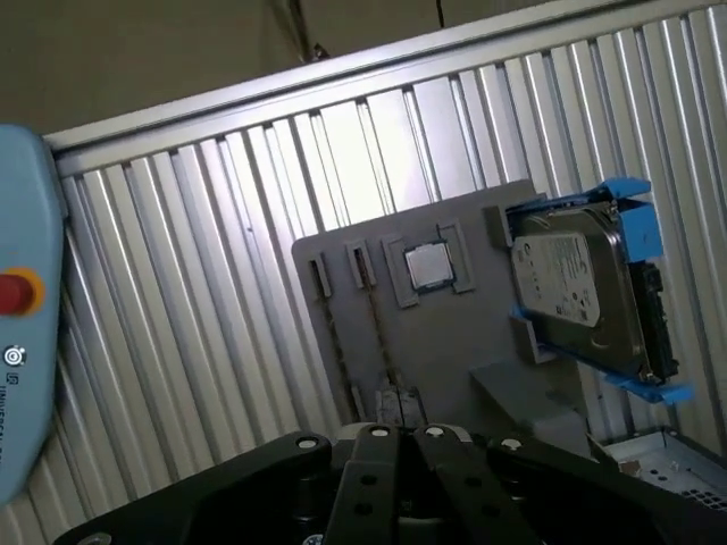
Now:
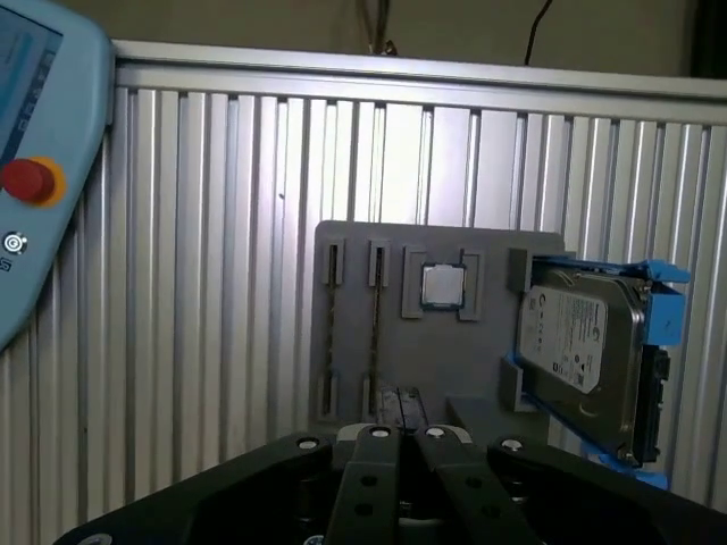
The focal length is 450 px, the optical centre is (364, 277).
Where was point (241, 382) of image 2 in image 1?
[268, 417]
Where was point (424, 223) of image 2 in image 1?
[393, 210]
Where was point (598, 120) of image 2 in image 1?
[528, 58]
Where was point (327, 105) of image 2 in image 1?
[264, 129]
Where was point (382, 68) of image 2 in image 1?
[305, 77]
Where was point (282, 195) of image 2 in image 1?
[250, 229]
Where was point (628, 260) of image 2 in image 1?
[603, 182]
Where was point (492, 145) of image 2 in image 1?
[434, 115]
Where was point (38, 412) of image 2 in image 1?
[89, 504]
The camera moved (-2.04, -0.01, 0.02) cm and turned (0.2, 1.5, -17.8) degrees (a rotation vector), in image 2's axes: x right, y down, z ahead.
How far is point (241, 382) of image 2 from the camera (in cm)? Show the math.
Match in image 1: (268, 417)
Lens distortion: small
Without the rotation = (268, 417) rotated by (-0.2, -1.5, 17.8) degrees = (217, 382)
Shift in x = 217 - 241 = -24 px
Pixels from centre = 217 - 364 = -147 px
Depth = (focal length * move right - pixels from centre * move ahead) / shift = (450 * (-2.04) - (-147) * 0.02) / (-24) = (-918 - (-2.94)) / (-24) = -915.06 / (-24) = 38.1 cm
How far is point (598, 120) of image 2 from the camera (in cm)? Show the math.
Match in image 1: (528, 58)
Lens distortion: small
Without the rotation = (528, 58) rotated by (-0.2, -1.5, 17.8) degrees = (573, 120)
Shift in x = 573 - 598 = -25 px
Pixels from centre = 573 - 364 = 209 px
Depth = (focal length * move right - pixels from centre * move ahead) / shift = (450 * (-2.04) - 209 * 0.02) / (-25) = (-918 - 4.18) / (-25) = -922.18 / (-25) = 36.9 cm
